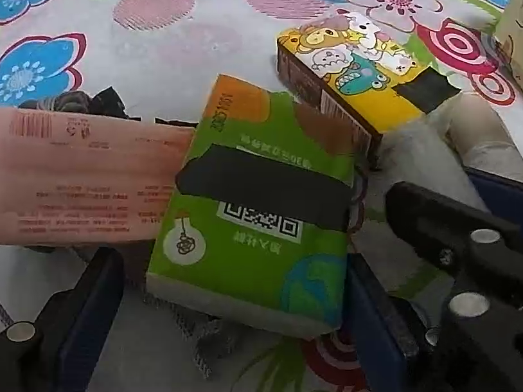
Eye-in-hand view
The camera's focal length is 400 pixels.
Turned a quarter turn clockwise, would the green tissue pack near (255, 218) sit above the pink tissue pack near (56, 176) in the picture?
no
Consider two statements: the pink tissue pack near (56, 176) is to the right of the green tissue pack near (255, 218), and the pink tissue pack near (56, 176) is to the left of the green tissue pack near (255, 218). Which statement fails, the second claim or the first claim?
the first claim
